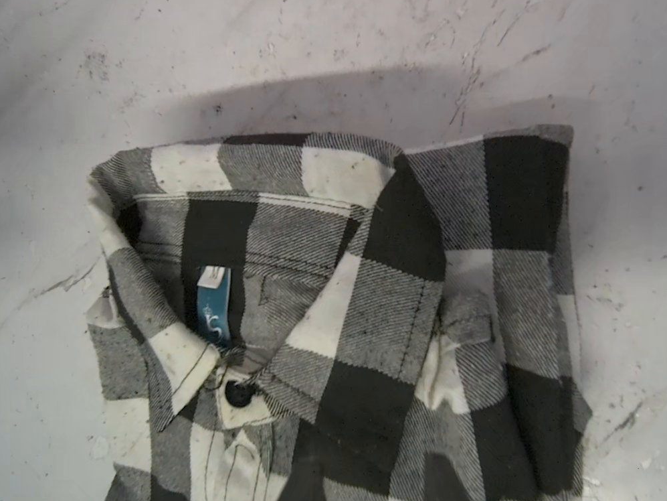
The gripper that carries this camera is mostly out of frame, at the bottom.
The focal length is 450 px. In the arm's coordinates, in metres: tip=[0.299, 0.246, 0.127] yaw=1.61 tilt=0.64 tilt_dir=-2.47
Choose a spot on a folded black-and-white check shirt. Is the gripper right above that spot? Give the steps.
Folded black-and-white check shirt: pixel (342, 278)
Spot straight below the gripper: (440, 385)
Offset right in the picture ≈ -0.034 m
Offset up in the picture ≈ 0.034 m
Picture right, in the arm's axes = (cos(yaw), sin(yaw)) = (cos(1.61), sin(1.61)) = (-0.039, 0.999)
Picture up, in the arm's axes = (-sin(yaw), cos(yaw)) = (-0.999, -0.039)
Move = offset right · picture right + offset up · picture up = -0.034 · (-0.039, 0.999) + 0.034 · (-0.999, -0.039) = (-0.033, -0.035) m
Goal = tip + move = (0.299, 0.246) + (-0.033, -0.035) = (0.266, 0.211) m
Length of the move = √((-0.033)² + (-0.035)²) = 0.048 m
Lined up (within 0.02 m)? 0.048 ≥ 0.02, so no
